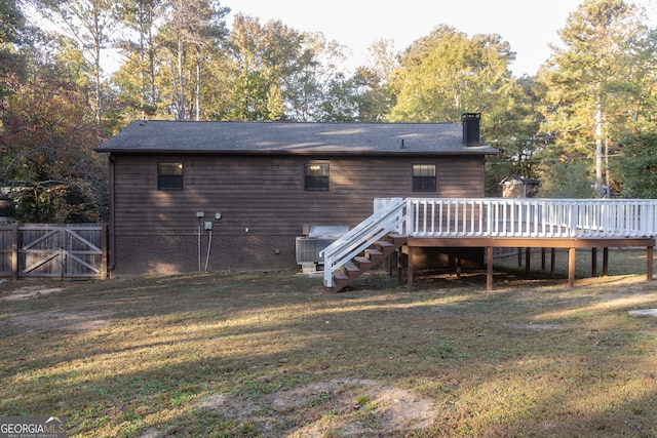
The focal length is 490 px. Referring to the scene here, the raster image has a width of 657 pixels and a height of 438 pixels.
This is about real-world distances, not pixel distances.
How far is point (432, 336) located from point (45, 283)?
1085cm

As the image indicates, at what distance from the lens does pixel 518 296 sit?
29.7 ft

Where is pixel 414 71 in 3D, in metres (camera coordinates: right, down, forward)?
(5.06, -8.73, 29.12)

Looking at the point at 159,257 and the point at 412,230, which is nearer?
the point at 412,230

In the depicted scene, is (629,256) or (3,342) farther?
(629,256)

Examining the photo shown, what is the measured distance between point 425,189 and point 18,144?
12.4 m

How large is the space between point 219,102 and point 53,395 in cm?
2946

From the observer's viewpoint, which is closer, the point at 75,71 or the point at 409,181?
the point at 409,181

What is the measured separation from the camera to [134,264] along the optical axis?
45.2 ft

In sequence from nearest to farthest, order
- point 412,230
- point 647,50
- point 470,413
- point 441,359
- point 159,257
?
point 470,413, point 441,359, point 412,230, point 159,257, point 647,50

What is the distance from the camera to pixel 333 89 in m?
33.9

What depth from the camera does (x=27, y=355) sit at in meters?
5.68

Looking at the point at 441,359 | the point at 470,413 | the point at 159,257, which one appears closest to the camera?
the point at 470,413

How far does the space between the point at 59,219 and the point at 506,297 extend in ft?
45.6

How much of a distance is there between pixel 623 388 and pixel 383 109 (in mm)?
30082

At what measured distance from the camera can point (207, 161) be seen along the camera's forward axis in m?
13.8

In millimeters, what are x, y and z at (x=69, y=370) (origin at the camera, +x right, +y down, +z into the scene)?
(-2604, 1526, 4953)

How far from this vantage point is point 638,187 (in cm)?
1680

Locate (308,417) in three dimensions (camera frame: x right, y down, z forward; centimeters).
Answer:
(-14, 143, 354)

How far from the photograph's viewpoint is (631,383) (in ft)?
13.3

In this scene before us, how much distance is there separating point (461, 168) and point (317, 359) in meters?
10.0

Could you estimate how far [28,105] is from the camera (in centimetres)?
1538

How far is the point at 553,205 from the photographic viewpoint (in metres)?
10.1
